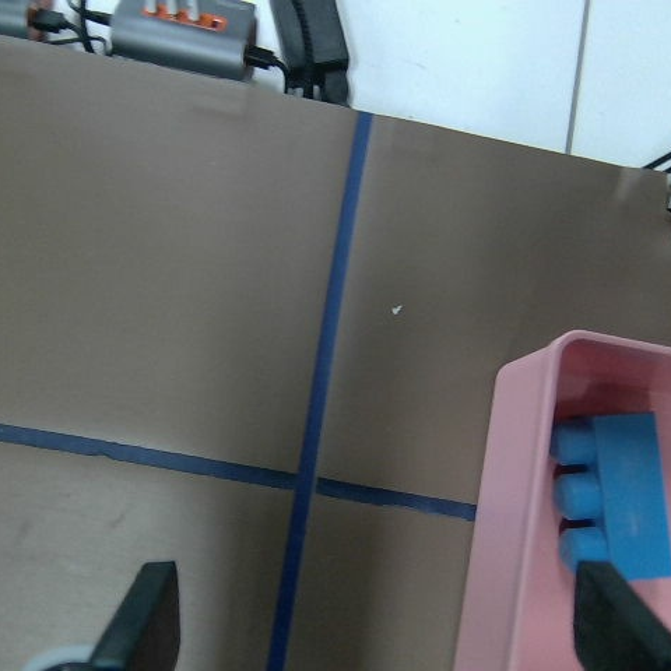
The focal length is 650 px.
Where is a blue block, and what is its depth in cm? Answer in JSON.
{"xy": [621, 488], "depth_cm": 37.2}
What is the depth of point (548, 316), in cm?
41.5
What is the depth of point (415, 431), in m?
0.40
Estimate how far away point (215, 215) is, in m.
0.40
